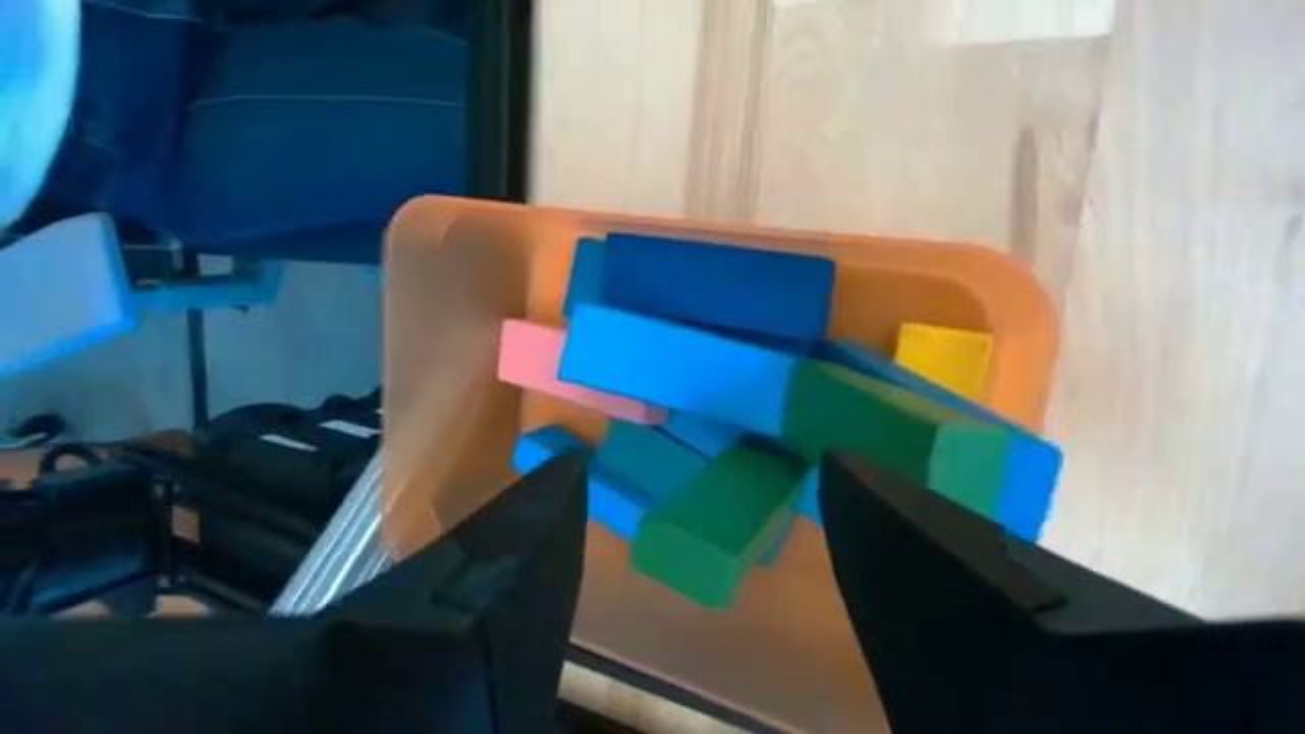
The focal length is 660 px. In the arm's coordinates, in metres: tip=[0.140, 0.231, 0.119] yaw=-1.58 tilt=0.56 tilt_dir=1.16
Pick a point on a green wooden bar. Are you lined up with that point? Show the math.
Green wooden bar: at (714, 522)
Spot straight below the gripper: (815, 412)
Offset right in the image ≈ -0.017 m
Offset up in the image ≈ -0.023 m
Image right, in the arm's axes = (cos(yaw), sin(yaw)) = (cos(-1.58), sin(-1.58)) = (-0.009, -1.000)
Image up, in the arm's axes = (-sin(yaw), cos(yaw)) = (1.000, -0.009)
Move = offset right * image right + offset up * image up = -0.017 * (-0.009, -1.000) + (-0.023) * (1.000, -0.009) = (-0.023, 0.017) m
New position = tip + move = (0.140, 0.231) + (-0.023, 0.017) = (0.117, 0.248) m
Distance to move = sqrt((-0.023)^2 + 0.017^2) = 0.029 m
Lined up (within 0.02 m)? 0.029 >= 0.02, so no
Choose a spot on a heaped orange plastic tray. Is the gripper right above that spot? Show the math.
Heaped orange plastic tray: at (439, 268)
Spot straight below the gripper: (815, 412)
Offset right in the image ≈ -0.126 m
Offset up in the image ≈ 0.035 m
Image right, in the arm's axes = (cos(yaw), sin(yaw)) = (cos(-1.58), sin(-1.58)) = (-0.009, -1.000)
Image up, in the arm's axes = (-sin(yaw), cos(yaw)) = (1.000, -0.009)
Move = offset right * image right + offset up * image up = -0.126 * (-0.009, -1.000) + 0.035 * (1.000, -0.009) = (0.036, 0.126) m
New position = tip + move = (0.140, 0.231) + (0.036, 0.126) = (0.176, 0.357) m
Distance to move = sqrt(0.036^2 + 0.126^2) = 0.131 m
Lined up (within 0.02 m)? 0.131 >= 0.02, so no
